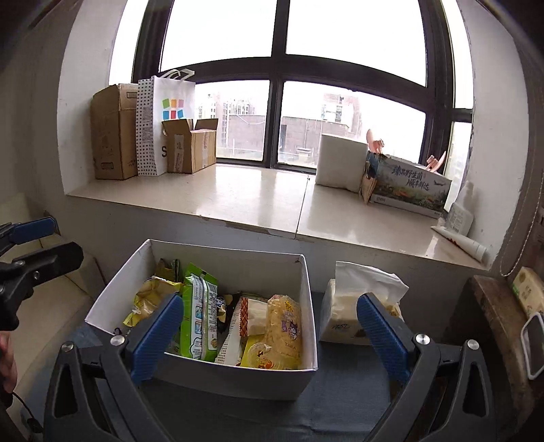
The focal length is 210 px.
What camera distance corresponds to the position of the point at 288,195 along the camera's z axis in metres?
0.584

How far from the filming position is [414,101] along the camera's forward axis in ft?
1.901

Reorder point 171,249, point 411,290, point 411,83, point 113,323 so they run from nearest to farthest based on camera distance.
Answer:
point 113,323, point 171,249, point 411,290, point 411,83

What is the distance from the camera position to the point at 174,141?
2.234ft

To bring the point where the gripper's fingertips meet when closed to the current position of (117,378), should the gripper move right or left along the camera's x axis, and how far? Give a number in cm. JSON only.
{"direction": "left", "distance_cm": 5.1}

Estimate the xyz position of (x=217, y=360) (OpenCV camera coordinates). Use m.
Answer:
(-0.069, 0.171, 0.244)

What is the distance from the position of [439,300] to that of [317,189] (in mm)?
501

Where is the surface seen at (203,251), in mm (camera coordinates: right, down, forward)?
(-111, 28, 350)

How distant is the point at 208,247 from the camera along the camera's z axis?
34.7 centimetres

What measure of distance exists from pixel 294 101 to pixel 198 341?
2.977 feet

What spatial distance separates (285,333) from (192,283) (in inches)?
5.60

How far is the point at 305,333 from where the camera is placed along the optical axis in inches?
9.80

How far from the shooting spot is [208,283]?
313mm

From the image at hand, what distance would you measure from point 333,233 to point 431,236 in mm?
320

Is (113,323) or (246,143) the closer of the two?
(113,323)

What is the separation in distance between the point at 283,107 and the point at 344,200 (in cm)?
51.2

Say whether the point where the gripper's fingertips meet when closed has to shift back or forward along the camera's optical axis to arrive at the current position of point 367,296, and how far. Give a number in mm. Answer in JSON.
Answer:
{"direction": "back", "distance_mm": 30}

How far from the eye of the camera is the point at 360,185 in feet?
2.182

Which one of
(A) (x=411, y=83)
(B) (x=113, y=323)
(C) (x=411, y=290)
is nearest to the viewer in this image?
(B) (x=113, y=323)

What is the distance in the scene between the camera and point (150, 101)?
0.553 m

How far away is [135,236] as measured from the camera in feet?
1.654

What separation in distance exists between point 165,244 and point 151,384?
245 mm

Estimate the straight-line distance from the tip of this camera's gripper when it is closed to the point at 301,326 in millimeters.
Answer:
180

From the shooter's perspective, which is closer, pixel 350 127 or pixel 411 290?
pixel 411 290

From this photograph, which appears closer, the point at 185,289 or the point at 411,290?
the point at 185,289

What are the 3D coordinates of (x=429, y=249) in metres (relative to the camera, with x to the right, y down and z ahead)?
(0.379, 0.034, 0.383)

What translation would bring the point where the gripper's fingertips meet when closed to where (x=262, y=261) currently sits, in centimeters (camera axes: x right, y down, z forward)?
(-1.0, 0.8, 22.4)
